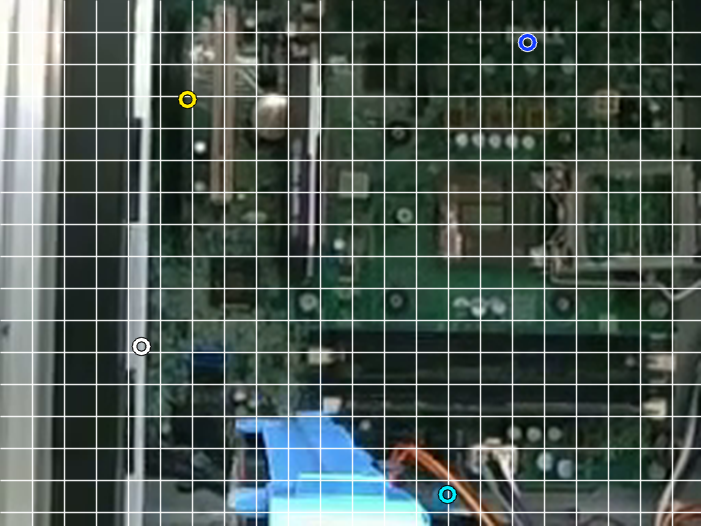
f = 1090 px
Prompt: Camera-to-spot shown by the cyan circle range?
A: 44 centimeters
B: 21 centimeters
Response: A

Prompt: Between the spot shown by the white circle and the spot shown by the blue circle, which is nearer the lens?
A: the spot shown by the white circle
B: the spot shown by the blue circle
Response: A

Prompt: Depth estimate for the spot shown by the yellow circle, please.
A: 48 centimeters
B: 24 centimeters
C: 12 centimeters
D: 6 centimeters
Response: A

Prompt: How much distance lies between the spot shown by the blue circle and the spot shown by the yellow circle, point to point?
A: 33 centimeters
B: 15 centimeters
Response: B

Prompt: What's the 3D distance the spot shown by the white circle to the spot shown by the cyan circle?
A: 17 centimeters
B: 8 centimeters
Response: A

